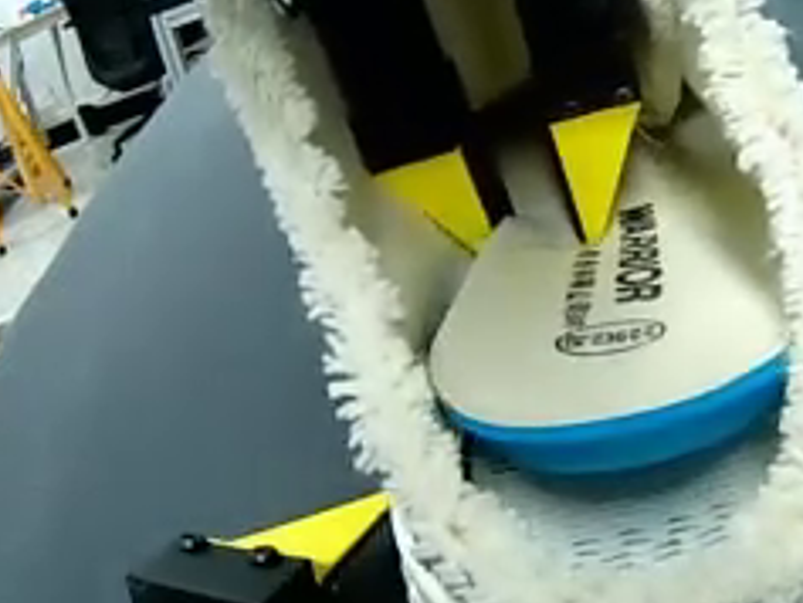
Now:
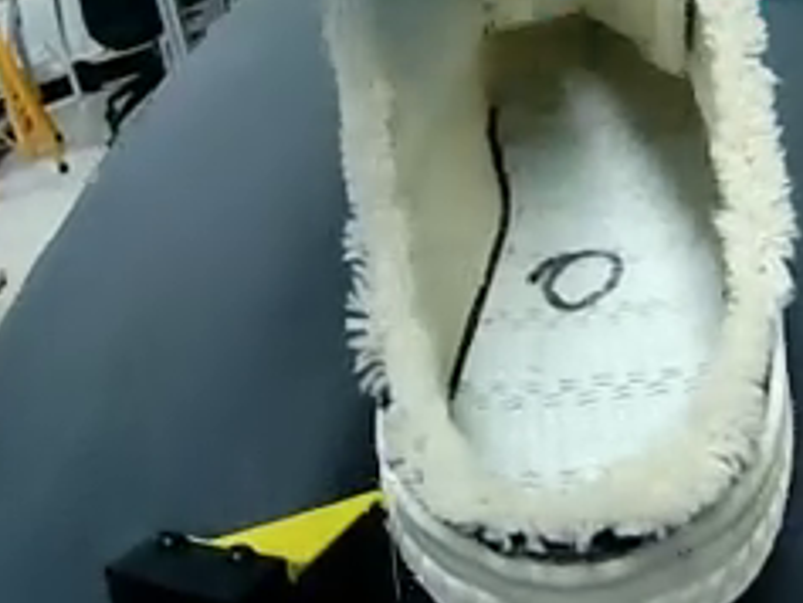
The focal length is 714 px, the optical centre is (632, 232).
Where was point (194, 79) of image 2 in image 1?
[192, 107]
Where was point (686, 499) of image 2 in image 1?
[796, 557]
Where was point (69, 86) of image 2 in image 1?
[75, 130]
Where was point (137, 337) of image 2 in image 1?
[131, 380]
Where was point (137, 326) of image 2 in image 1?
[131, 369]
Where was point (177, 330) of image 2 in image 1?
[174, 371]
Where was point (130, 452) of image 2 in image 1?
[125, 509]
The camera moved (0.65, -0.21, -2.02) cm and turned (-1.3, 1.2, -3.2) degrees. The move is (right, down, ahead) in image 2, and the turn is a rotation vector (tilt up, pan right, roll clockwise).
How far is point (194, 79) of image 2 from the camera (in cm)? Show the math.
In image 1: (192, 107)
Lens distortion: too large to triangulate
Depth ~ 36.2 cm
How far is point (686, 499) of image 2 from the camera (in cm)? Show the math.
In image 1: (796, 557)
Lens distortion: too large to triangulate
Depth ~ 8.6 cm
